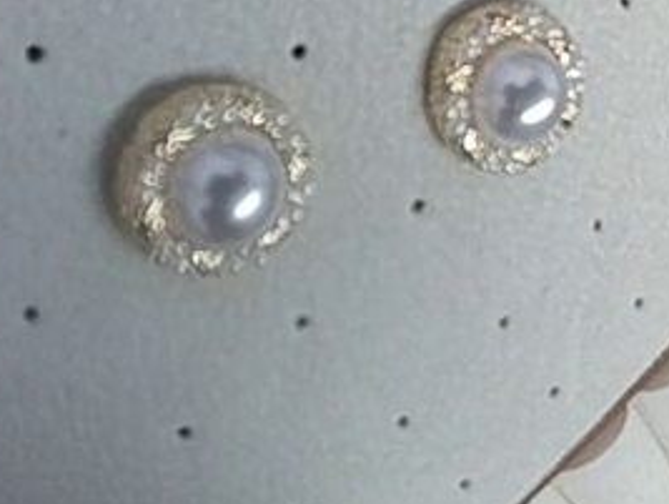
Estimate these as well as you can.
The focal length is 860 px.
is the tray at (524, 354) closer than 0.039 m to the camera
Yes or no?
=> No
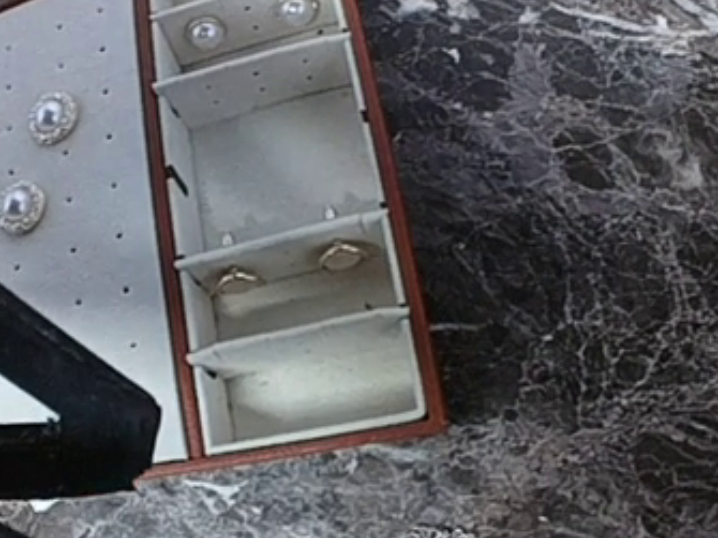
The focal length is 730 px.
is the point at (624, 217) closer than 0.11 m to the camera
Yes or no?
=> No
